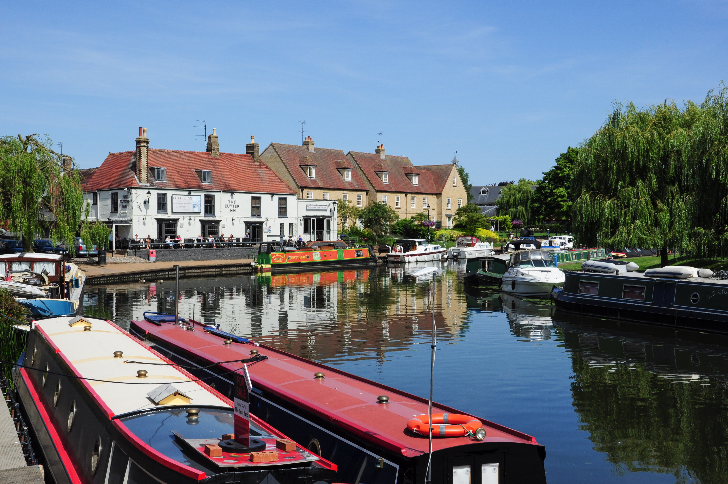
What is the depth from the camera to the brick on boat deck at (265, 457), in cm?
622.3
